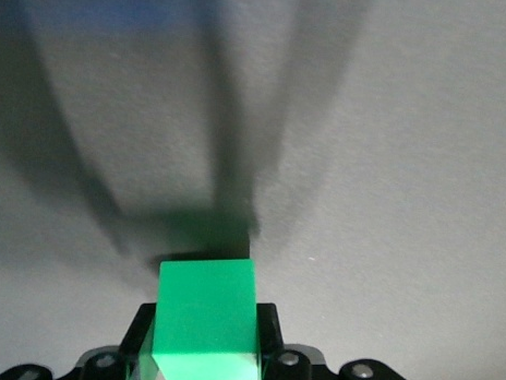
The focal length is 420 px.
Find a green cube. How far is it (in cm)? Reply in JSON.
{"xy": [204, 344], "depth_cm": 13.3}
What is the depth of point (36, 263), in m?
0.157
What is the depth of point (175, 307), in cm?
14.2
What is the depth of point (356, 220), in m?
0.151
